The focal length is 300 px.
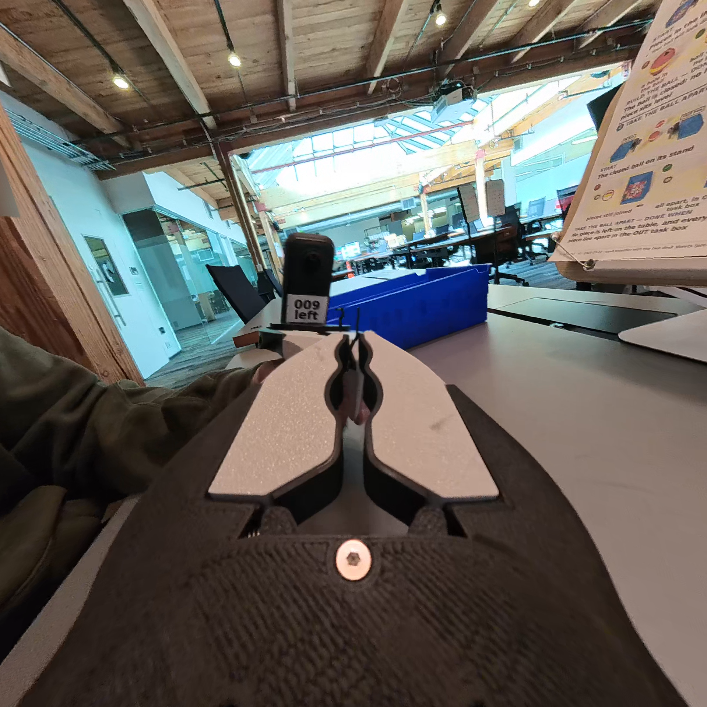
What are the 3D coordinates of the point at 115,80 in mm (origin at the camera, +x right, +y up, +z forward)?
(-2585, 2969, 3226)

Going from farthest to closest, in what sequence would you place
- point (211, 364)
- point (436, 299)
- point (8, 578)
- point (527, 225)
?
point (527, 225), point (211, 364), point (436, 299), point (8, 578)

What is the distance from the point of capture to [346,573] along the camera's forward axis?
1.99 inches

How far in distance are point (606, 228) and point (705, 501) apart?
26.4cm

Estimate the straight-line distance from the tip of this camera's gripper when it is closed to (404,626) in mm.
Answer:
112

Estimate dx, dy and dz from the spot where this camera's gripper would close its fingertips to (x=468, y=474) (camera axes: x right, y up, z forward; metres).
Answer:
(0.026, -0.036, -0.076)

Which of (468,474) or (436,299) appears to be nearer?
(468,474)

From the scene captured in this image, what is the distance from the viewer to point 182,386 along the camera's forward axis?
3.335 metres

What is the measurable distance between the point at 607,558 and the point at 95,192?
599.4 centimetres

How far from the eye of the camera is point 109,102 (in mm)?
3714

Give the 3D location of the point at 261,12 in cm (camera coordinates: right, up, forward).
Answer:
(-94.8, 350.2, 304.8)

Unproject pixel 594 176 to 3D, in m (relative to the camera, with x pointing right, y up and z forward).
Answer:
(0.273, 0.201, 0.336)

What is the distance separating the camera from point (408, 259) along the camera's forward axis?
182.13 inches

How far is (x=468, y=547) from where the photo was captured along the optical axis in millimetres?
52

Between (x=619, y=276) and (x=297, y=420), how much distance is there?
0.363m

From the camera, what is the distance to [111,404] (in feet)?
1.075

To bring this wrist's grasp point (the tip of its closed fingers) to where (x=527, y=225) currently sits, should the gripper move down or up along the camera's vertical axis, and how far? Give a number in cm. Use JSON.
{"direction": "up", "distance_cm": 204.0}

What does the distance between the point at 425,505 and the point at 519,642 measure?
0.025 metres

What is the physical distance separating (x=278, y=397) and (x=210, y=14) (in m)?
4.609

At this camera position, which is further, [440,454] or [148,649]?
[440,454]

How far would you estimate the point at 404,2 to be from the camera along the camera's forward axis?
304.0cm

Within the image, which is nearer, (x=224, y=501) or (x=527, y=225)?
(x=224, y=501)

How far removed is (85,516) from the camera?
0.935 feet

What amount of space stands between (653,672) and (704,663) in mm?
134

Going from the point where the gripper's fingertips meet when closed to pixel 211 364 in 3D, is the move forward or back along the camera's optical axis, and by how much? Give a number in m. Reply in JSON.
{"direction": "forward", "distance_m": 3.813}

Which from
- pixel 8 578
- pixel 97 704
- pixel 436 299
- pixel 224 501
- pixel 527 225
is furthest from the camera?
pixel 527 225

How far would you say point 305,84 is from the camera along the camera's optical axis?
4.355 m
